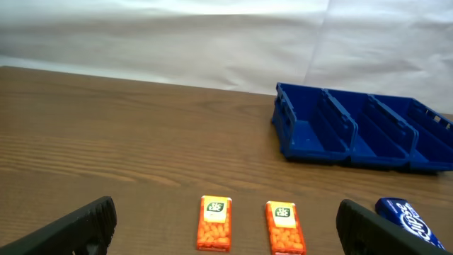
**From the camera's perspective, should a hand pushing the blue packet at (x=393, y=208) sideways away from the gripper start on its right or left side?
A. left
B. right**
A. left

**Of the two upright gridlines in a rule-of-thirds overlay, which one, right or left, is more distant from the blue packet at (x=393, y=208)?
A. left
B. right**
A. left

